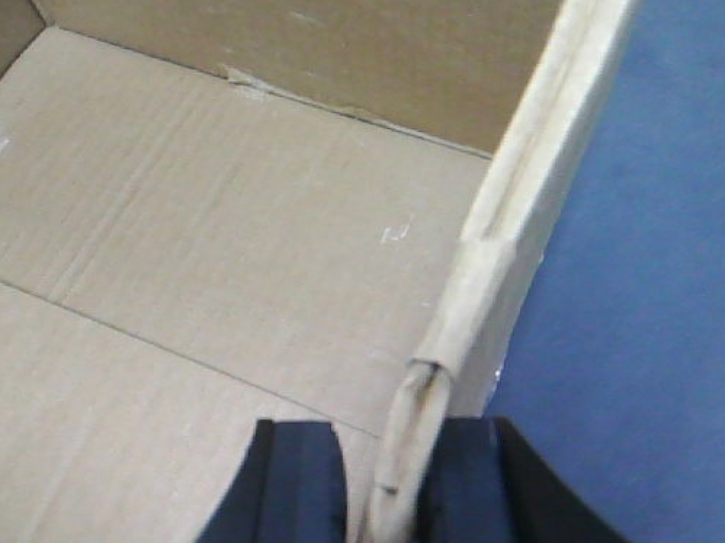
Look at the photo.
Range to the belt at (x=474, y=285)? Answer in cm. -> 10 centimeters
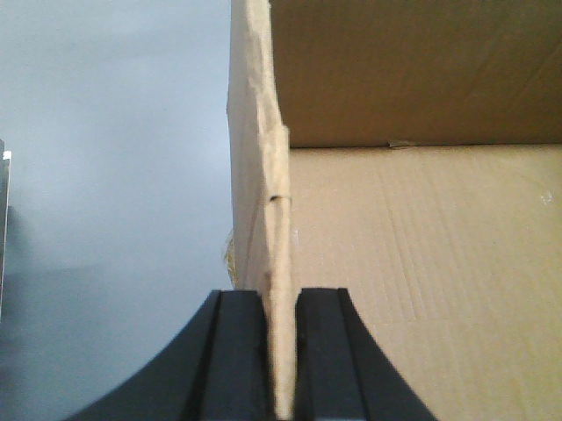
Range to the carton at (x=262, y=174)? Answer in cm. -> 11 centimeters
